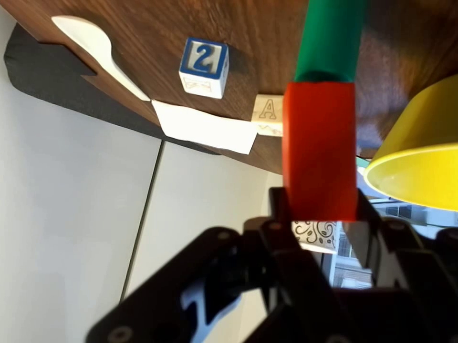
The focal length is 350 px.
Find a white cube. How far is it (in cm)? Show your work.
Position in the image: (266, 119)
Edge pixels: (266, 134), (268, 94)
Size in the image = √((268 - 266)² + (134 - 94)²) = 40 px
Actual size ≈ 3.7 cm
Distance from the camera = focal length · actual size / size in the image = 350 · 3.7 / 40 = 32.4 cm
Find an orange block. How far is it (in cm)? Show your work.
Position in the image: (319, 139)
Edge pixels: (318, 82), (320, 220)
Size in the image = √((320 - 318)² + (220 - 82)²) = 138 px
Actual size ≈ 6.0 cm
Distance from the camera = focal length · actual size / size in the image = 350 · 6.0 / 138 = 15.2 cm
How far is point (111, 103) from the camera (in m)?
1.34
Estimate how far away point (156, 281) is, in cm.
9.6
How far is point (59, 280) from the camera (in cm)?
149.4
